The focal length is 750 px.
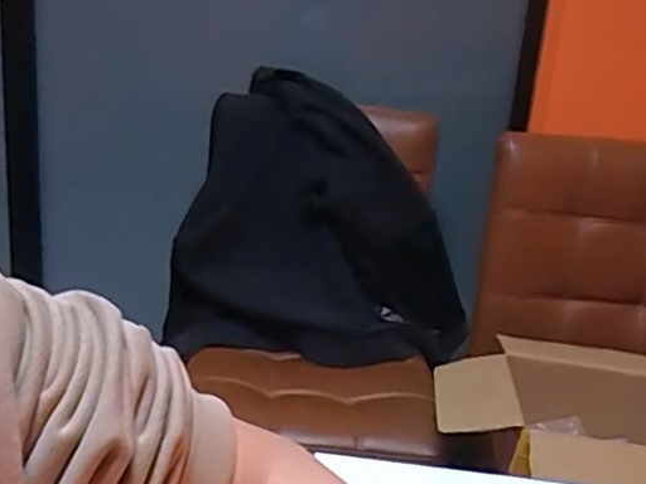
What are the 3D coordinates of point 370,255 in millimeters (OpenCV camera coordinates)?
(85, 24, 1358)

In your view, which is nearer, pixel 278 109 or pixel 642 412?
pixel 642 412

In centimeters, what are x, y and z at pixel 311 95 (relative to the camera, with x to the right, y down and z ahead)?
(-2.2, -27.3, 139.8)

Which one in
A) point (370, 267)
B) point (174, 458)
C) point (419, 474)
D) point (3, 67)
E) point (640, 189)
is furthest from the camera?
point (3, 67)

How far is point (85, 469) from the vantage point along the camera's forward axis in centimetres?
27.3

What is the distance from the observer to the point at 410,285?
1358mm

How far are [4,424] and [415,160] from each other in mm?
1233

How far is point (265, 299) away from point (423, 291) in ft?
0.96

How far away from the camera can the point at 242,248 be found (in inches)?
56.56

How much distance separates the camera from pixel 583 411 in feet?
3.51

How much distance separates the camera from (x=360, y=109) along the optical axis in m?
1.41

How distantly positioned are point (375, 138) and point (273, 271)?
315 mm

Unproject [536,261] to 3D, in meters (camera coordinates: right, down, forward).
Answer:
(0.351, 0.032, 1.246)

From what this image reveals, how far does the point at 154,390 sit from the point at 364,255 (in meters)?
1.06

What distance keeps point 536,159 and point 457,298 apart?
1.174 ft

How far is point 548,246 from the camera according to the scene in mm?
1248

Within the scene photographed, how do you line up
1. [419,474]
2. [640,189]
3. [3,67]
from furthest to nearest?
[3,67] → [640,189] → [419,474]

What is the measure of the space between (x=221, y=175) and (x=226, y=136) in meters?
0.07

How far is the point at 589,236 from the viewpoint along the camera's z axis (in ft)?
4.12

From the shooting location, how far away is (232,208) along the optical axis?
4.686 ft

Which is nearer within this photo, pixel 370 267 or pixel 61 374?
pixel 61 374

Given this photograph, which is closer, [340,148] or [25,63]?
[340,148]

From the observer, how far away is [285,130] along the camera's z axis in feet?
4.47
